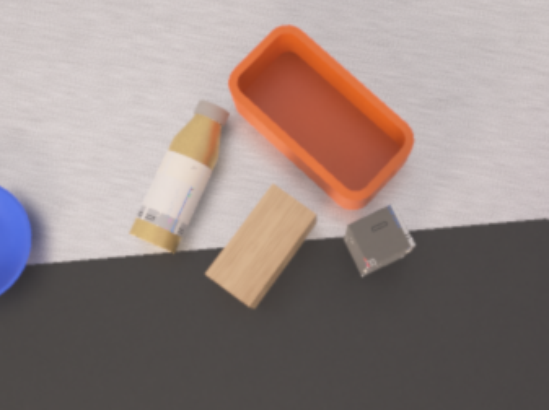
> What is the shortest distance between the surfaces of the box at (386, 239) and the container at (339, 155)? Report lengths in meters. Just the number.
0.02
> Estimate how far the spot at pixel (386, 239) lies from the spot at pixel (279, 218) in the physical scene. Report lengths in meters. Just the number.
0.10
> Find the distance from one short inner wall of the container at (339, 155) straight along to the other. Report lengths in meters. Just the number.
0.15
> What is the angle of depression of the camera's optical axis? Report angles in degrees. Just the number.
81
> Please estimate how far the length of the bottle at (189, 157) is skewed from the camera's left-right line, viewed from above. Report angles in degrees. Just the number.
67
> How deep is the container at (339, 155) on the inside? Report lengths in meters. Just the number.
0.05
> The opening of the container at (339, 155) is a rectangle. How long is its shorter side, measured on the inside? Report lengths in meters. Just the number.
0.07
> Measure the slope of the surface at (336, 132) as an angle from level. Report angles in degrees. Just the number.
0
